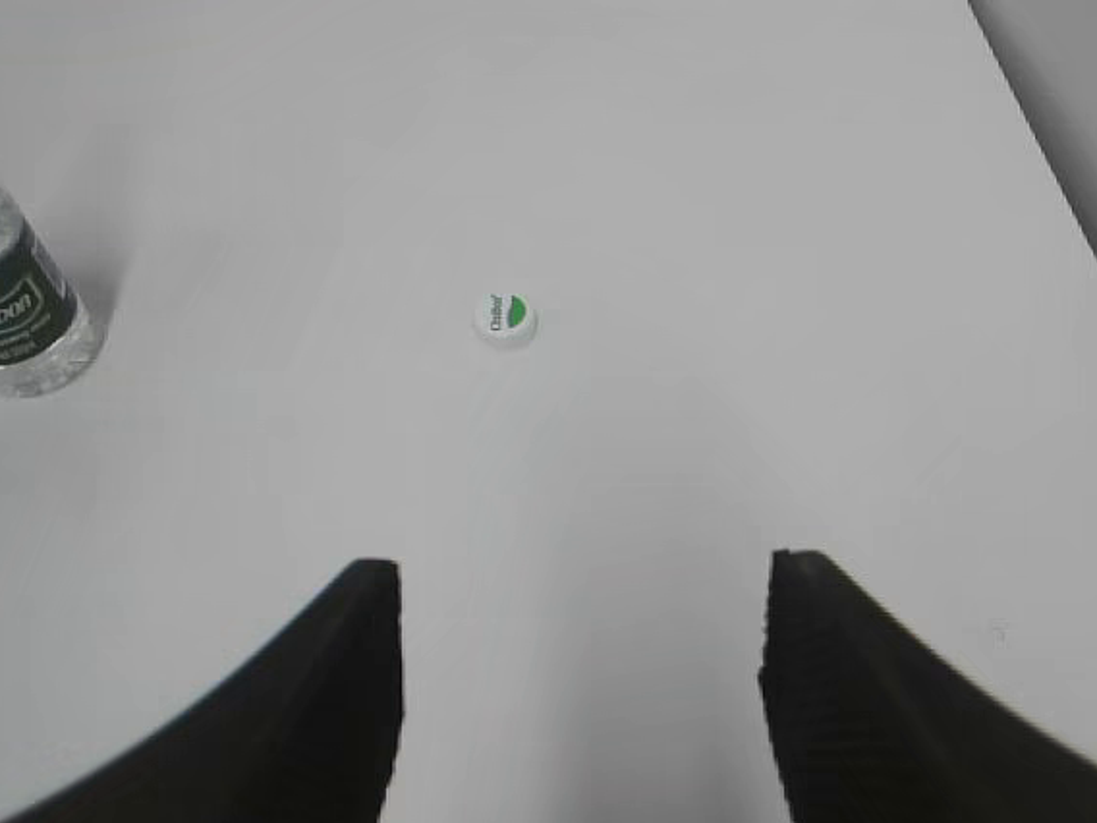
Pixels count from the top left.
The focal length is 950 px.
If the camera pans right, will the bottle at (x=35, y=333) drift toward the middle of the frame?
no

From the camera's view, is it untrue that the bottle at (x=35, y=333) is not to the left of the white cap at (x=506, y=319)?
yes

